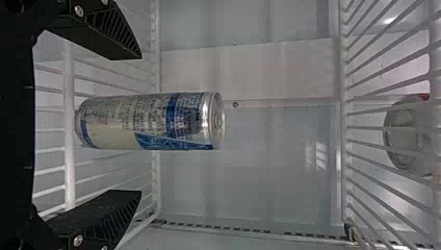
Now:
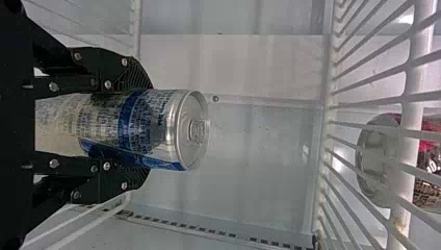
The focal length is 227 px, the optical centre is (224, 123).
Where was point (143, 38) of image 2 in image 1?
[163, 54]
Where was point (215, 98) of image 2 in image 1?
[235, 104]
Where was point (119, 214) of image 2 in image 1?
[153, 222]
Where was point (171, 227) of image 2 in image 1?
[206, 230]
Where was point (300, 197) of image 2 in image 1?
[325, 190]
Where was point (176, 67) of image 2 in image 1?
[197, 78]
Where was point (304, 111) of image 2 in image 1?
[320, 109]
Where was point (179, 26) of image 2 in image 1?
[195, 41]
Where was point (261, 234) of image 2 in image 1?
[294, 229]
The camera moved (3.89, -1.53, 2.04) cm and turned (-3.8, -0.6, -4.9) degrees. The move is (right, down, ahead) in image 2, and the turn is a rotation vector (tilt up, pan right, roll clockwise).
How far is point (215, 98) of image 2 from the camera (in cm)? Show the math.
Match in image 1: (235, 104)
Lens distortion: small
With the camera's turn undone = (235, 104) rotated by (3.8, 0.6, 4.9) degrees = (240, 90)
Disparity in x = 240 - 215 = 25 px
Pixels from centre = 240 - 224 = 16 px
Depth = (focal length * move right - pixels from centre * move ahead) / disparity = (227 * 3.89 - 16 * 2.04) / 25 = (883.03 - 32.64) / 25 = 850.39 / 25 = 34.0 cm
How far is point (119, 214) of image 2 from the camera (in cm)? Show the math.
Match in image 1: (153, 222)
Lens distortion: small
With the camera's turn undone = (153, 222) rotated by (3.8, 0.6, 4.9) degrees = (150, 198)
Disparity in x = 150 - 119 = 31 px
Pixels from centre = 150 - 224 = -74 px
Depth = (focal length * move right - pixels from centre * move ahead) / disparity = (227 * 3.89 - (-74) * 2.04) / 31 = (883.03 - (-150.96)) / 31 = 1033.99 / 31 = 33.4 cm
